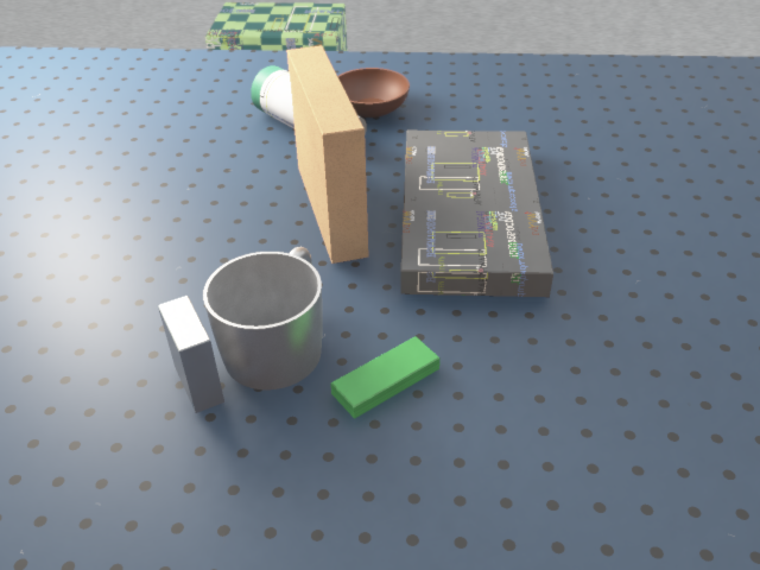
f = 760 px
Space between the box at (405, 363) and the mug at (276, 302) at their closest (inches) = 0.9
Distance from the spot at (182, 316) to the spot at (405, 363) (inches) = 5.8
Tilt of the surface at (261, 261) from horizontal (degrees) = 89
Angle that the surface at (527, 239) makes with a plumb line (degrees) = 90
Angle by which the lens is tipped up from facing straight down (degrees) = 49
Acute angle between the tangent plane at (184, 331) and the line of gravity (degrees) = 90
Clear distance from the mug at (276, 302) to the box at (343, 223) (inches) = 1.5
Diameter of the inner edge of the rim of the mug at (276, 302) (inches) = 2.8
